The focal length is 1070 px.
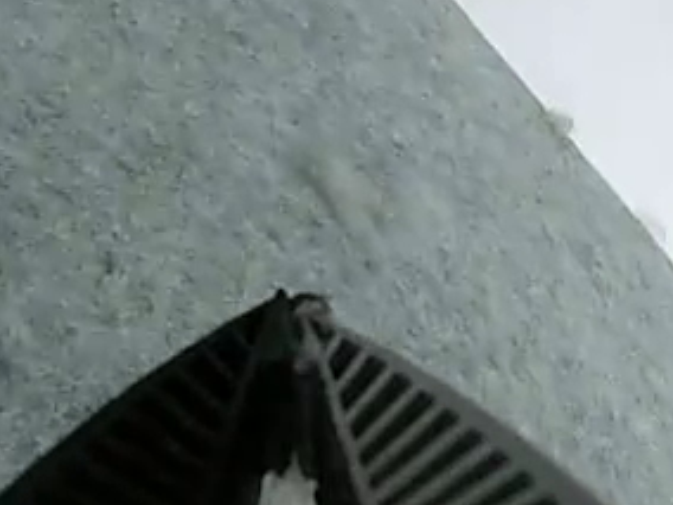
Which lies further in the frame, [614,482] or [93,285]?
[614,482]

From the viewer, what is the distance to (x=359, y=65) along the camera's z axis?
38.0 centimetres

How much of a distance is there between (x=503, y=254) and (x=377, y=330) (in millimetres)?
85

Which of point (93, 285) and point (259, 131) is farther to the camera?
point (259, 131)

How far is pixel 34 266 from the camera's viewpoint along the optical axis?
242 millimetres

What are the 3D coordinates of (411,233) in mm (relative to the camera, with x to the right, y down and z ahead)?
(24, -6, 347)

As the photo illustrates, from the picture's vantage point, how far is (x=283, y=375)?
4.73 inches

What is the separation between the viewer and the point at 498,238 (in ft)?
1.254

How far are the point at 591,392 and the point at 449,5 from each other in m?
0.179

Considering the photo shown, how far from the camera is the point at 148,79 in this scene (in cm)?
30.1

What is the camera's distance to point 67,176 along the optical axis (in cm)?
26.2

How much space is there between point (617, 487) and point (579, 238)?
0.109 meters

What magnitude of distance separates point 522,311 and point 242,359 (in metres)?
0.256

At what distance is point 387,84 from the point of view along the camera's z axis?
38.6 centimetres

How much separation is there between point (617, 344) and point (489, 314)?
2.83 inches

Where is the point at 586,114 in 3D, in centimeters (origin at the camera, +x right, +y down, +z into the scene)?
(10.9, -6.0, 46.1)

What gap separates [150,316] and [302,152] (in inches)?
3.64

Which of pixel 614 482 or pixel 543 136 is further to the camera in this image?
pixel 543 136

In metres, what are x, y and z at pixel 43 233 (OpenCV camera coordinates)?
(-0.068, -0.005, 0.249)

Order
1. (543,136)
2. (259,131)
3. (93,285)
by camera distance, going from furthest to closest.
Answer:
(543,136), (259,131), (93,285)

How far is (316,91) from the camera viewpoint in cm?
35.4

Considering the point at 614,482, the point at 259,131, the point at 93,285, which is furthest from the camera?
the point at 614,482

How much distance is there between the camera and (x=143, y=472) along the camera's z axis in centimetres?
10.1
